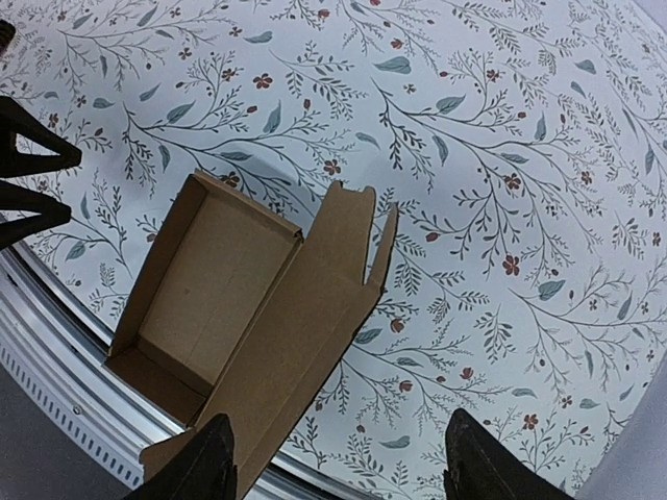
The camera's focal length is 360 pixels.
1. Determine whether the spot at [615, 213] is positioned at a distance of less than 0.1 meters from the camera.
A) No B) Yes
A
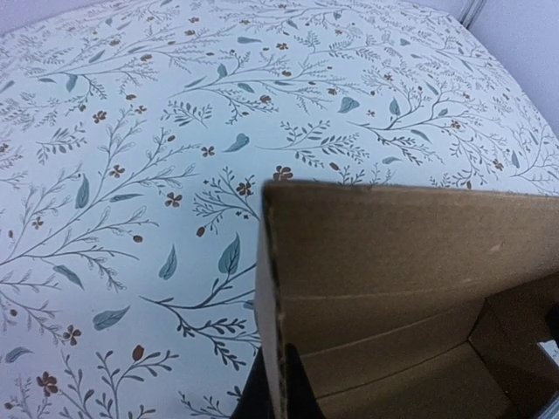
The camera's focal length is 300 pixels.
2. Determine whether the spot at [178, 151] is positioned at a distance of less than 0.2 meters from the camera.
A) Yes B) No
B
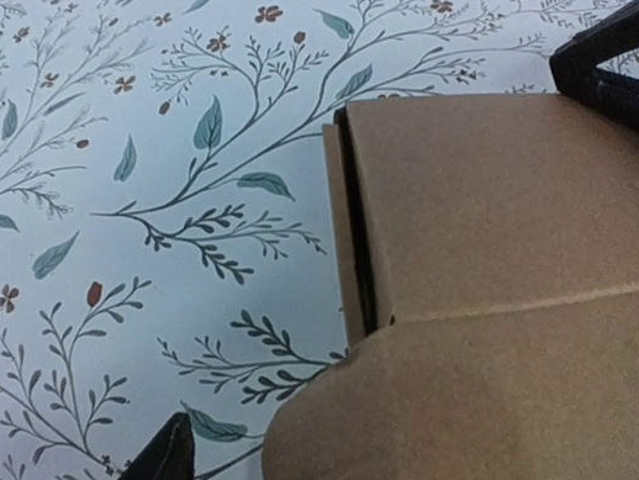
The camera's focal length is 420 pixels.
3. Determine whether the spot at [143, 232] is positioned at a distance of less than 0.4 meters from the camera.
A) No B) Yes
B
